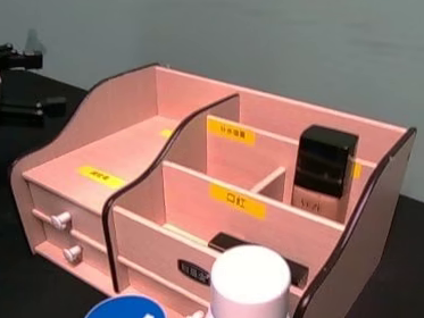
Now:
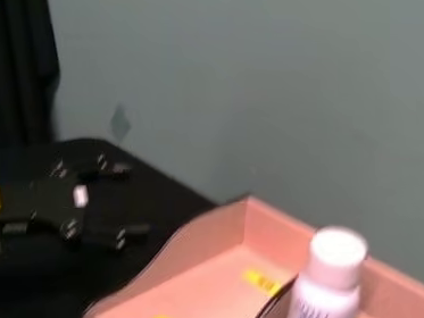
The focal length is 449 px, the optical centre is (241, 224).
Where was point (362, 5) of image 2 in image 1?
out of view
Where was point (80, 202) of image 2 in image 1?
out of view
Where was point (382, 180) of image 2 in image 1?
[281, 45]
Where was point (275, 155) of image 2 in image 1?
[185, 45]
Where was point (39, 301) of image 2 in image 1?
out of view
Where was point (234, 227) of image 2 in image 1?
[147, 94]
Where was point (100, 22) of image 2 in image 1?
out of view
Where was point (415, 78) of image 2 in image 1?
out of view
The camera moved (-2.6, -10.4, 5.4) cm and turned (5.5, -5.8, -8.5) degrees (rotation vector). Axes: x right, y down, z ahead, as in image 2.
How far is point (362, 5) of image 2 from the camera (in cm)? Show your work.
Same point in image 1: out of view, so can't triangulate
Estimated depth ≈ 46.3 cm
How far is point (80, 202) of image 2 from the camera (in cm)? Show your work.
Same point in image 1: out of view, so can't triangulate
Estimated depth ≈ 39.5 cm
